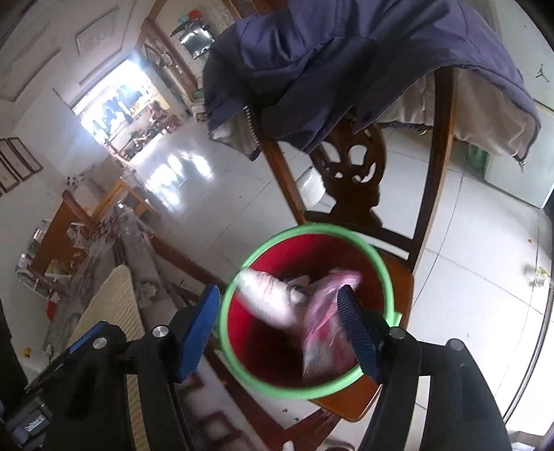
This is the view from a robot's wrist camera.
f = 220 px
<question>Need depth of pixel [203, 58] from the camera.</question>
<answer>245.1 centimeters</answer>
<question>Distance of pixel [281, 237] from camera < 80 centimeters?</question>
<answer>yep</answer>
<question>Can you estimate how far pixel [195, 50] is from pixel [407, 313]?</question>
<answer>365.4 centimeters</answer>
